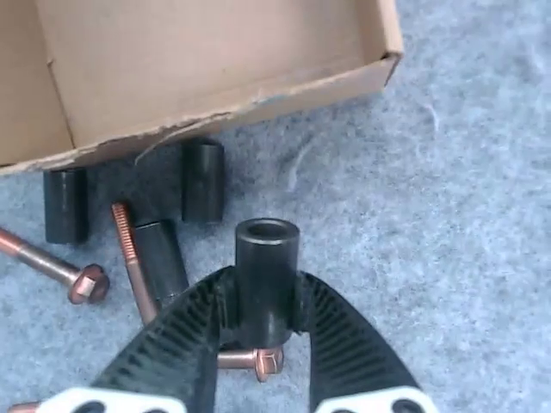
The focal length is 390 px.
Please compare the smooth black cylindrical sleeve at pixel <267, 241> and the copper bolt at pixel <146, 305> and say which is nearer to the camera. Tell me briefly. The smooth black cylindrical sleeve is closest.
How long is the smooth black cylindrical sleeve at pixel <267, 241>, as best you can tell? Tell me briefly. I'd guess 3.9 centimetres.
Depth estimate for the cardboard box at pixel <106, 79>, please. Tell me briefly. Somewhere near 17.9 centimetres.
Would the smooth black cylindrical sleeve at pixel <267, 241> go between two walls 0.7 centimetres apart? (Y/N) N.
